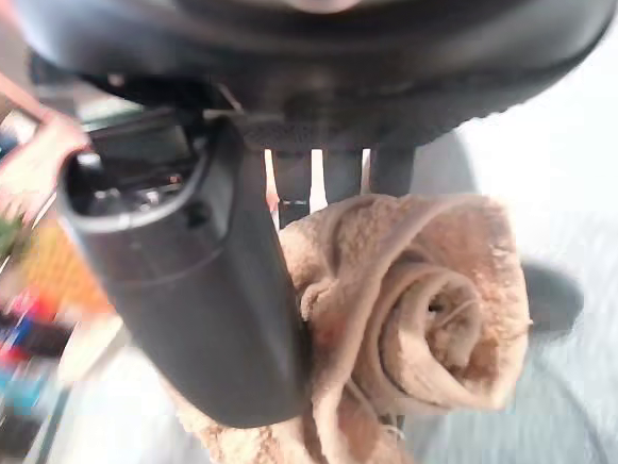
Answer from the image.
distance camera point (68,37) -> 4.9 cm
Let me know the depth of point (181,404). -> 8.1 cm
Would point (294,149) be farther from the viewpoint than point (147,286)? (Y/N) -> Y
